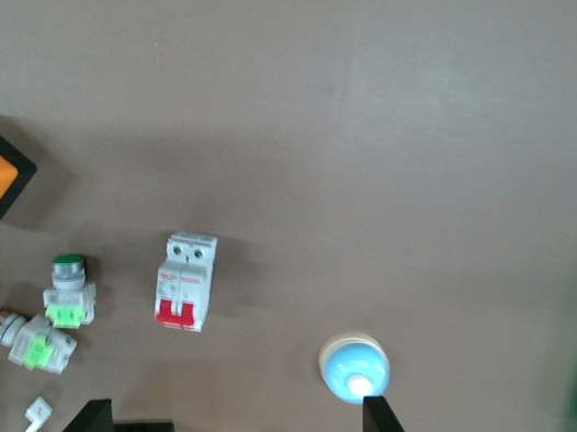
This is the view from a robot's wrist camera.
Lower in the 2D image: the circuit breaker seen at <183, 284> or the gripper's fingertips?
the gripper's fingertips
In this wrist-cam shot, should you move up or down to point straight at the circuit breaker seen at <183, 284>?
up
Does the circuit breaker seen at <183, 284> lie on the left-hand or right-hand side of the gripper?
left
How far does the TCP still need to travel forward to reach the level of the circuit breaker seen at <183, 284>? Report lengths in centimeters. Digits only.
17.7
